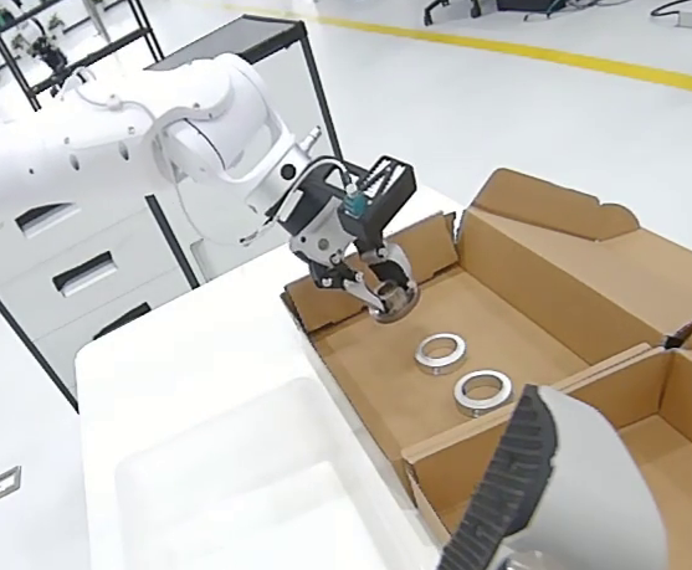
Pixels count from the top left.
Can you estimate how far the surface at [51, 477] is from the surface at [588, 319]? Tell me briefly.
approx 5 feet
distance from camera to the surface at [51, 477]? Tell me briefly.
It's roughly 5 feet from the lens.
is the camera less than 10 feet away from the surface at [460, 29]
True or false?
False
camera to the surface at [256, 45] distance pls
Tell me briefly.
The depth is 4 feet.
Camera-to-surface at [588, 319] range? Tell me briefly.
About 2 feet from the camera.
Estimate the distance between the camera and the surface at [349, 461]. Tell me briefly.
That's 2 feet.
